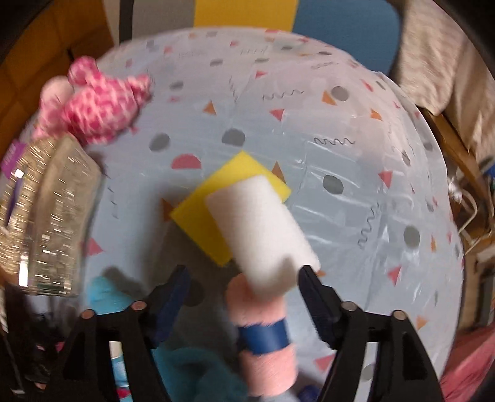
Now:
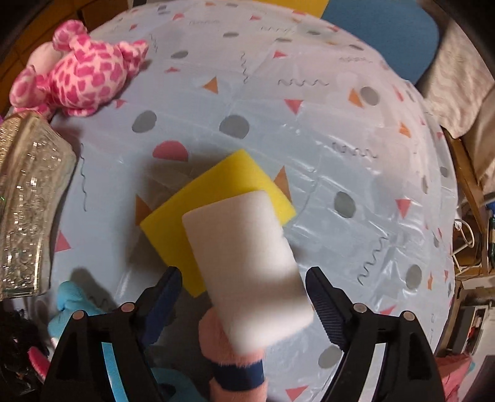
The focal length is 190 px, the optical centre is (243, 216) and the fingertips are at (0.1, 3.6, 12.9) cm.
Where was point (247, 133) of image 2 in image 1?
[244, 141]
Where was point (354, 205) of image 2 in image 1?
[341, 184]
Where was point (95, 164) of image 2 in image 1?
[121, 179]
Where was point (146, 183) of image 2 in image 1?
[168, 189]
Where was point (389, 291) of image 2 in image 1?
[391, 253]
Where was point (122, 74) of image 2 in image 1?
[134, 105]
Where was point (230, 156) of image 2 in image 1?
[234, 157]
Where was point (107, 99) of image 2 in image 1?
[123, 126]
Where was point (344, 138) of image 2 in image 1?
[323, 132]
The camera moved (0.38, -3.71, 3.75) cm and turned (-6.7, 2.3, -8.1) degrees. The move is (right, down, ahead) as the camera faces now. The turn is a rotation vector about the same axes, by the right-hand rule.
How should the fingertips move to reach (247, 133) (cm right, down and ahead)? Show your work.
In image 1: (244, 141)
Lens distortion: small
Corrected for the turn = (244, 141) rotated by (6.7, -2.3, 8.1) degrees = (249, 114)
Shift in y = 114 - 133 = -19 px
Pixels from centre = 114 - 216 = -102 px
Depth = (focal length * move down - pixels from centre * move ahead) / shift = (190 * (-3.71) - (-102) * 3.75) / (-19) = (-704.9 - (-382.5)) / (-19) = -322.4 / (-19) = 17.0 cm
Right of the camera ~ 0.4 cm
Down from the camera ~ -7.9 cm
From the fingertips = (right, down, depth) - fingertips = (0.4, -7.9, 17.0) - (0.1, 3.6, 12.9) = (0.3, -11.5, 4.1) cm
Would closing now pinch that exact spot? no
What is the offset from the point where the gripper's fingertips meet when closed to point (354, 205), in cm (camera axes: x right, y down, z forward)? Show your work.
In image 1: (341, 184)
Lens distortion: large, but it has little effect on this depth
Corrected for the turn = (341, 184) rotated by (6.7, -2.3, 8.1) degrees = (339, 175)
Shift in y = 175 - 205 = -30 px
Pixels from centre = 175 - 216 = -41 px
Depth = (focal length * move down - pixels from centre * move ahead) / shift = (190 * (-3.71) - (-41) * 3.75) / (-30) = (-704.9 - (-153.75)) / (-30) = -551.15 / (-30) = 18.4 cm
Right of the camera ~ 12.3 cm
Down from the camera ~ -1.1 cm
From the fingertips = (right, down, depth) - fingertips = (12.3, -1.1, 18.4) - (0.1, 3.6, 12.9) = (12.2, -4.7, 5.5) cm
Would closing now pinch that exact spot? no
